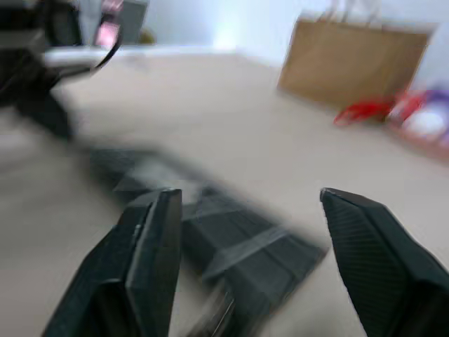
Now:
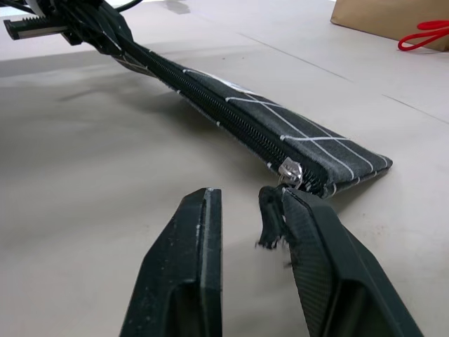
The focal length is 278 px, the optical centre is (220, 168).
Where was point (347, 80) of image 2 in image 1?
[291, 157]
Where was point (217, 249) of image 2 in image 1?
on the gripper
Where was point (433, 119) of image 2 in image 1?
hidden
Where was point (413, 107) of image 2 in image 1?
hidden
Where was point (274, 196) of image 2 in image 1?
on the gripper
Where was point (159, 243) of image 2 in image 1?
on the gripper
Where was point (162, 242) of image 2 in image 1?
on the gripper
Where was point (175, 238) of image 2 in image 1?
on the gripper
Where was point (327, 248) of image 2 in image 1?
on the gripper
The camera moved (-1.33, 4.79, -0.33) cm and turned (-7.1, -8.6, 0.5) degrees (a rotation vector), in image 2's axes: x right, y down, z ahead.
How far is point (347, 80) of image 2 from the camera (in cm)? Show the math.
Same point in image 1: (291, 157)
Lens distortion: small
With the camera's turn undone = (291, 157) rotated by (7.1, 8.6, -0.5) degrees = (339, 120)
Disparity in y = 120 − 80 = 40 px
Pixels from centre = 120 − 168 = -48 px
Depth = (focal length × move down − pixels from centre × move ahead) ÷ disparity = (278 × 4.79 − (-48) × (-0.33)) ÷ 40 = (1331.62 − 15.84) ÷ 40 = 1315.78 ÷ 40 = 32.9 cm
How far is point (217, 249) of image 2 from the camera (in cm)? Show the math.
Same point in image 1: it moves with the camera, so can't triangulate
Depth by eye ≈ 6.5 cm
